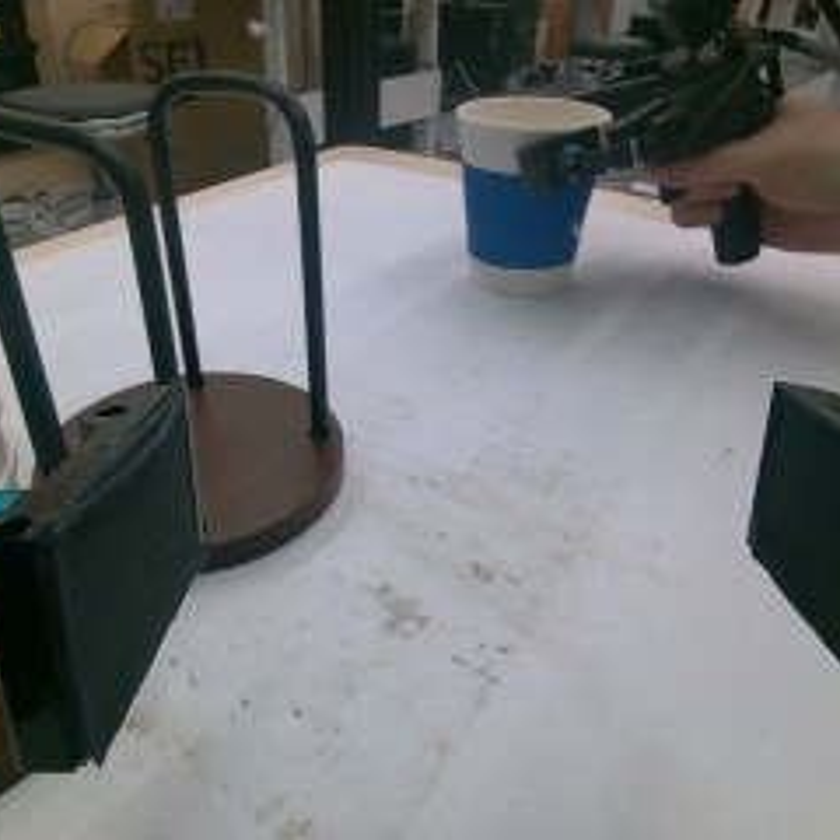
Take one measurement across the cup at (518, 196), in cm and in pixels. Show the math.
Actual span ≈ 6.3 cm
Edge pixels: (467, 196), (589, 196)
Span in pixels = 589 - 467 = 122 px
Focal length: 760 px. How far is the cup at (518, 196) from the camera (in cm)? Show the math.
Depth = focal length · actual span / span in pixels = 760 · 6.3 / 122 = 39.2 cm
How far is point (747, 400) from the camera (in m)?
0.333
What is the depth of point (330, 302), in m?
0.406
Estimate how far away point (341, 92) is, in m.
1.383
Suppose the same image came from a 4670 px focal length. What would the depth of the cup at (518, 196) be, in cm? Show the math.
Depth = focal length · actual span / span in pixels = 4670 · 6.3 / 122 = 241.2 cm
